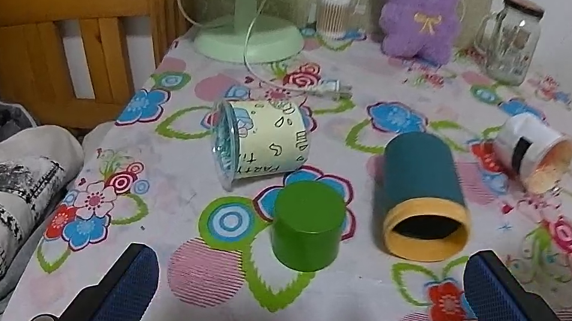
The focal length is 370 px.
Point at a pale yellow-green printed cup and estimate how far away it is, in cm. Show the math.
Pixel: (260, 144)
Edge pixels: (249, 100), (268, 175)
Apparent size = sqrt((268 - 249)**2 + (175 - 100)**2) = 77 px
True size ~ 6.5 cm
Depth = focal length * true size / apparent size = 370 * 6.5 / 77 = 31.2 cm
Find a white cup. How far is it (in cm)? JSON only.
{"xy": [536, 150], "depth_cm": 31.2}
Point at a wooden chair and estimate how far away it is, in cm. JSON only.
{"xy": [47, 58], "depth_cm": 64.2}
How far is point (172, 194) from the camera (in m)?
0.30
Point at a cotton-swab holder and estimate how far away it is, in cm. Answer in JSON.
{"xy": [333, 15], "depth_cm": 59.8}
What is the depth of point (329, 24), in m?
0.61
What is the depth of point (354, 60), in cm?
55.4
